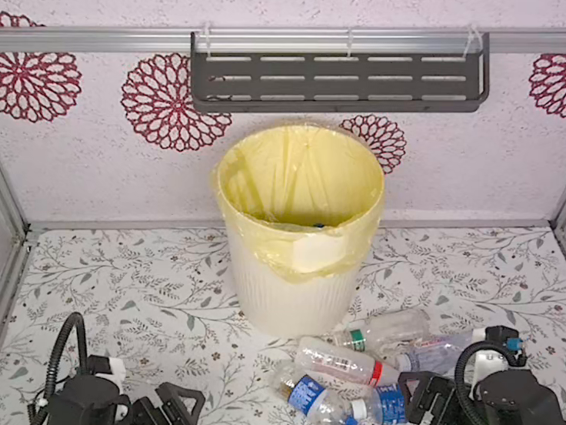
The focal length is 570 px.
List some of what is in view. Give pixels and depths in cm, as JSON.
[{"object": "yellow plastic bin liner", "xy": [302, 200], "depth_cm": 107.9}, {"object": "clear green-cap bottle", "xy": [403, 324], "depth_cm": 107.5}, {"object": "white red-cap bottle", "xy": [343, 359], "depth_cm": 96.0}]
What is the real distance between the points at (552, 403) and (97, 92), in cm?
88.5
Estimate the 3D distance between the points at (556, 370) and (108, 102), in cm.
94.4
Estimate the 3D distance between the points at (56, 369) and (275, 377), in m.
0.48
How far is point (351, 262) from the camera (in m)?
0.86
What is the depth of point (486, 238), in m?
1.22
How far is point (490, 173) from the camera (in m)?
1.19
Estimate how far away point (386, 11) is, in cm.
92.7
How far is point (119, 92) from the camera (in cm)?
103.9
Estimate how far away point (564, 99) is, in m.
1.06
